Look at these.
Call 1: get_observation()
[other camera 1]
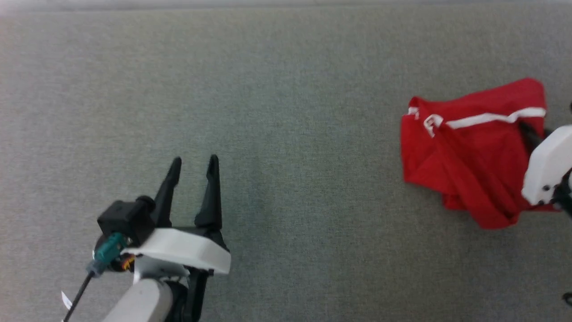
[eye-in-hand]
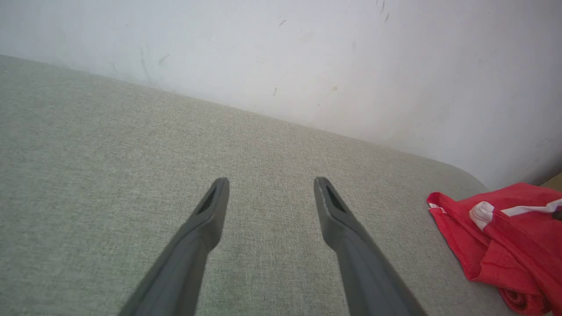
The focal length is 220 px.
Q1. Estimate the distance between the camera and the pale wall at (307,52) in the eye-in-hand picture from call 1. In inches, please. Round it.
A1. 17 inches

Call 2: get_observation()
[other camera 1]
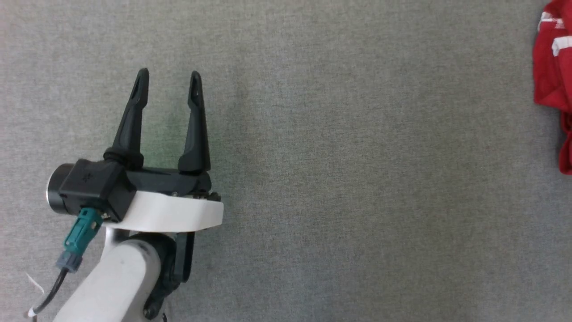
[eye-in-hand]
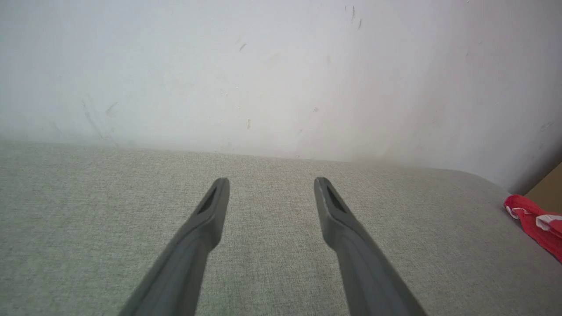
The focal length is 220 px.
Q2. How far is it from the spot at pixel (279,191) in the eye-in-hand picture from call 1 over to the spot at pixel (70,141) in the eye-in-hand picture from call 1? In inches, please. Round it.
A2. 8 inches

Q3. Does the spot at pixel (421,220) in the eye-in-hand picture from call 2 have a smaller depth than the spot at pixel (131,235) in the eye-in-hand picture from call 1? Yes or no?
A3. No

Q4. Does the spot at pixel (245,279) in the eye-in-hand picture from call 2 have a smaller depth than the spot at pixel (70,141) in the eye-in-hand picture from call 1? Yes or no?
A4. Yes

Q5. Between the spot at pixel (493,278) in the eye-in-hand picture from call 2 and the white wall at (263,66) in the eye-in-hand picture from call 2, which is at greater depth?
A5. The white wall at (263,66) in the eye-in-hand picture from call 2

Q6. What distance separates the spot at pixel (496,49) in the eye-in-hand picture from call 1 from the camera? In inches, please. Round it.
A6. 17 inches

